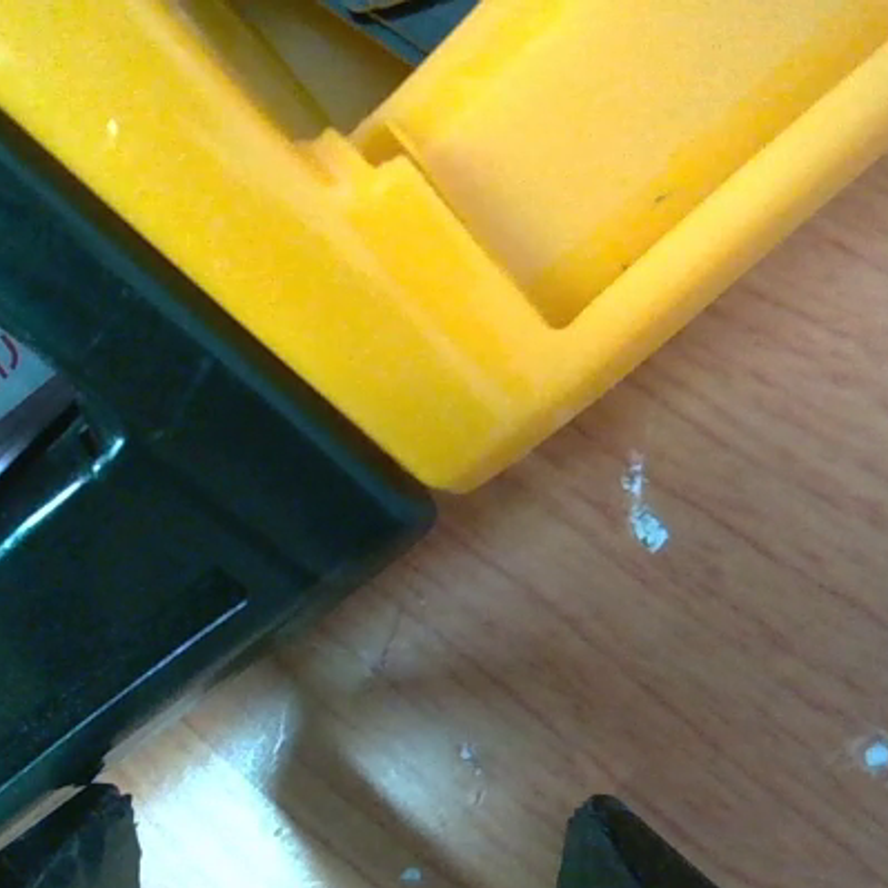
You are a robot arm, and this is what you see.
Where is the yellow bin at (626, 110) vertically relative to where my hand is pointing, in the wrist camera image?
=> The up/down move of the end effector in its own frame that lines it up with the yellow bin is 2.8 inches up.
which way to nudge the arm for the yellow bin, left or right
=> Compared with the jaws, the yellow bin is off to the right.
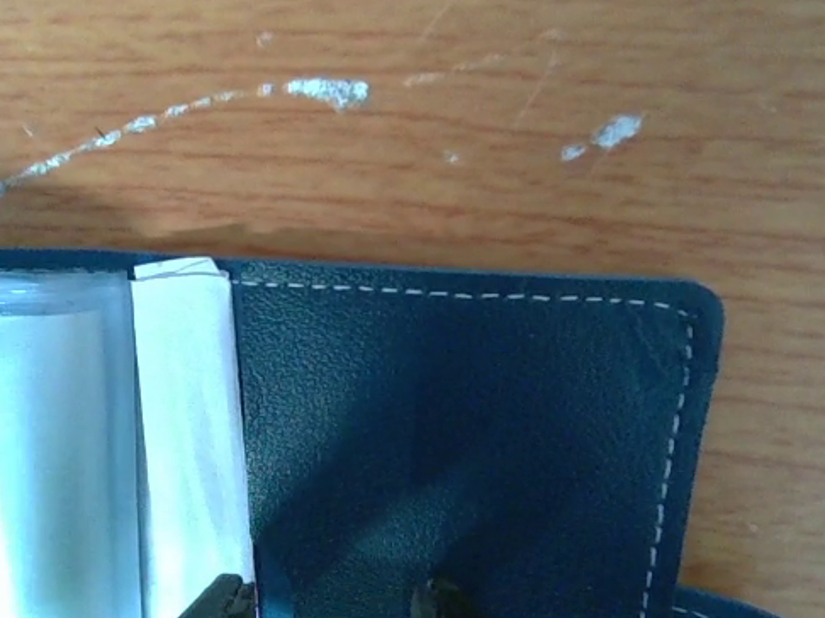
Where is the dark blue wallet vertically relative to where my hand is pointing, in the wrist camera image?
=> The up/down move of the end effector in its own frame that lines it up with the dark blue wallet is 1.1 inches up.
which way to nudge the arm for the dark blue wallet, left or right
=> Compared with the jaws, the dark blue wallet is off to the right.
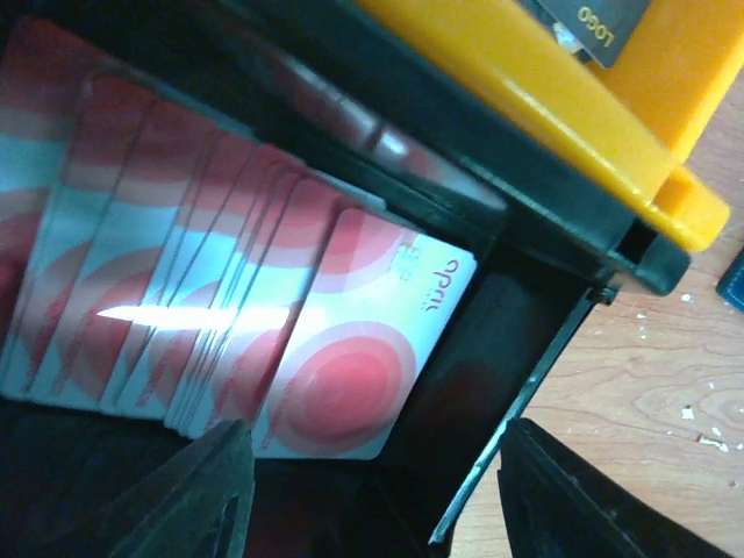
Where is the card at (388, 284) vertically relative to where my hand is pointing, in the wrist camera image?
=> The up/down move of the end effector in its own frame that lines it up with the card at (388, 284) is 0.5 inches up.
